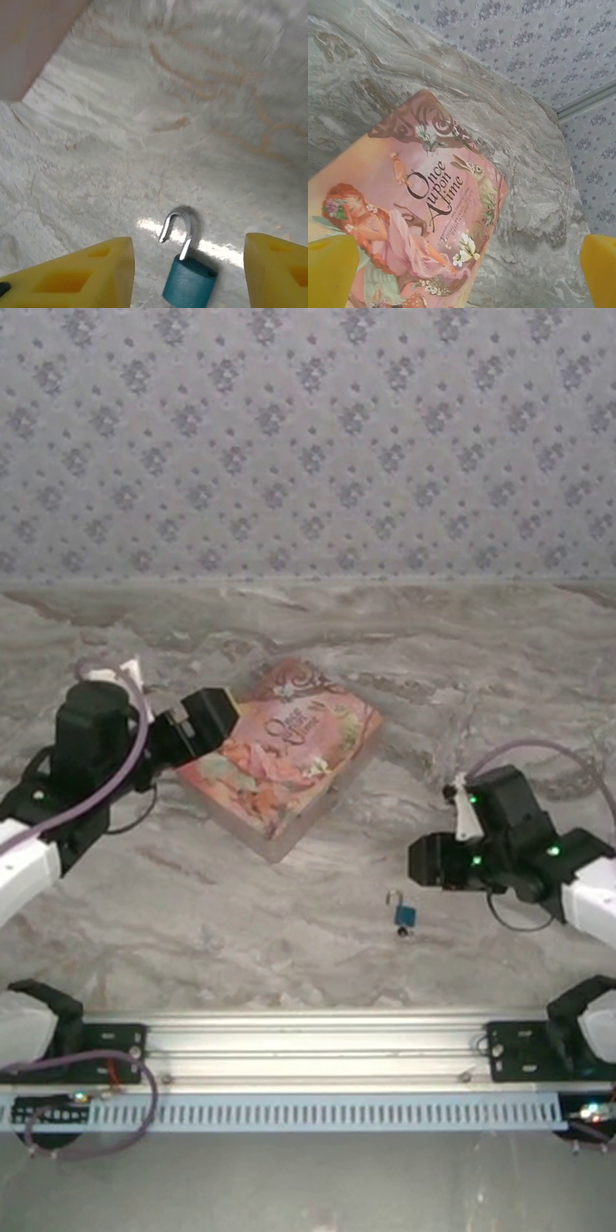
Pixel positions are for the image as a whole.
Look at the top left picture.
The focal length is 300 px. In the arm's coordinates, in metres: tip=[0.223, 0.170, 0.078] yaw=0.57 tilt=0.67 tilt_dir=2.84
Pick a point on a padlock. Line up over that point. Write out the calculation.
Padlock: pixel (189, 287)
Going straight down, the gripper lands at: (246, 211)
Offset right in the image ~ -0.029 m
Offset up in the image ~ -0.040 m
Image right, in the arm's axes = (cos(yaw), sin(yaw)) = (cos(0.57), sin(0.57)) = (0.842, 0.540)
Image up, in the arm's axes = (-sin(yaw), cos(yaw)) = (-0.540, 0.842)
Move = offset right * image right + offset up * image up = -0.029 * (0.842, 0.540) + (-0.040) * (-0.540, 0.842) = (-0.003, -0.049) m
Target = tip + move = (0.223, 0.170) + (-0.003, -0.049) = (0.220, 0.121) m
Length of the move = sqrt((-0.003)**2 + (-0.049)**2) = 0.049 m
Lined up already (within 0.02 m)? 0.049 >= 0.02, so no
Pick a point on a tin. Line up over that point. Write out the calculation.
Tin: pixel (17, 14)
Going straight down, the gripper lands at: (246, 211)
Offset right in the image ~ -0.118 m
Offset up in the image ~ 0.111 m
Image right, in the arm's axes = (cos(yaw), sin(yaw)) = (cos(0.57), sin(0.57)) = (0.842, 0.540)
Image up, in the arm's axes = (-sin(yaw), cos(yaw)) = (-0.540, 0.842)
Move = offset right * image right + offset up * image up = -0.118 * (0.842, 0.540) + 0.111 * (-0.540, 0.842) = (-0.159, 0.030) m
Target = tip + move = (0.223, 0.170) + (-0.159, 0.030) = (0.064, 0.200) m
Length of the move = sqrt((-0.159)**2 + 0.030**2) = 0.162 m
Lined up already (within 0.02 m)? 0.162 >= 0.02, so no
